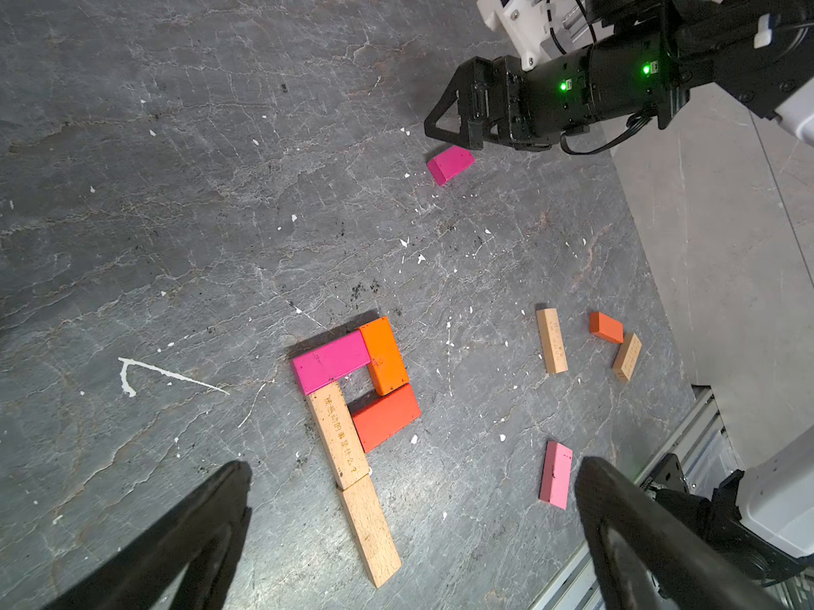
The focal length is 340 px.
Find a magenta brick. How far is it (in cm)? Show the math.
Position in the image: (340, 357)
Edge pixels: (297, 377), (365, 347)
Apparent size = √((365 - 297)² + (377 - 347)²) = 74 px
Physical size ≈ 5.9 cm
Depth = focal length × physical size / apparent size = 340 × 5.9 / 74 = 27.1 cm
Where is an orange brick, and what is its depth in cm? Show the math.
Position in the image: (387, 371)
Edge pixels: (372, 321), (393, 390)
Apparent size = √((393 - 372)² + (390 - 321)²) = 72 px
Physical size ≈ 6.0 cm
Depth = focal length × physical size / apparent size = 340 × 6.0 / 72 = 28.3 cm
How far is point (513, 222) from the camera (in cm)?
45.7
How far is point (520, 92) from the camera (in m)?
0.300
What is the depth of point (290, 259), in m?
0.293
